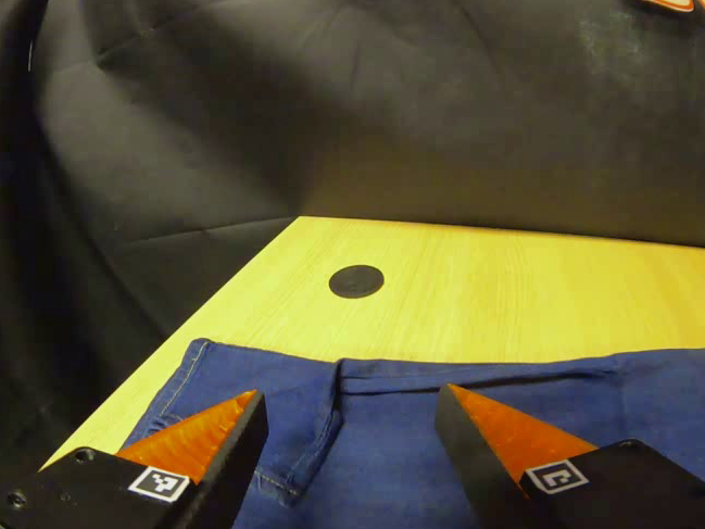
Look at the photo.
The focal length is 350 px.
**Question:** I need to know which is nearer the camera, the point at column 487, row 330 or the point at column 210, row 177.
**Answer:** point at column 487, row 330

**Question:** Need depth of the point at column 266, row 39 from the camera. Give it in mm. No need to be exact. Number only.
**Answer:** 301

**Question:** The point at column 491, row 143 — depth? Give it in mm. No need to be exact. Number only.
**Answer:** 313

